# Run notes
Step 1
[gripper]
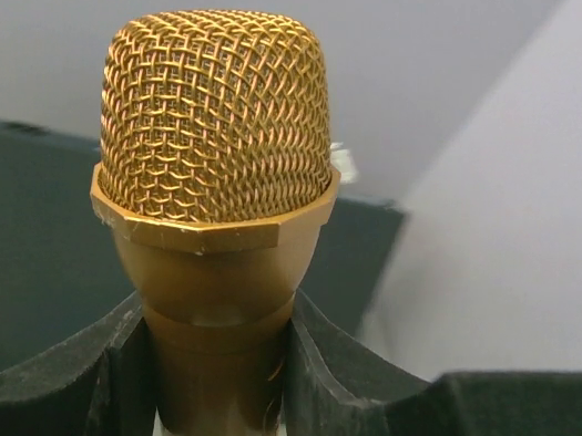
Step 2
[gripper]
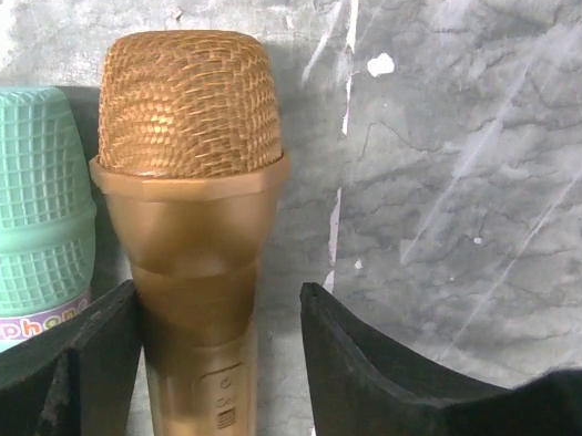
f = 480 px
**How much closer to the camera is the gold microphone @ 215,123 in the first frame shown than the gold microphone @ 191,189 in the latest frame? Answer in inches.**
0.9 inches.

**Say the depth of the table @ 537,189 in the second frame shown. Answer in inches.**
About 5.8 inches.

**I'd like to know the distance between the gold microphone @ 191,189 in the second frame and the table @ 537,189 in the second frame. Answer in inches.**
About 4.0 inches.

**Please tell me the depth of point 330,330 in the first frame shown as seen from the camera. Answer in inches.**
About 4.0 inches.

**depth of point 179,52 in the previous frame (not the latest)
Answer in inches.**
About 3.2 inches.

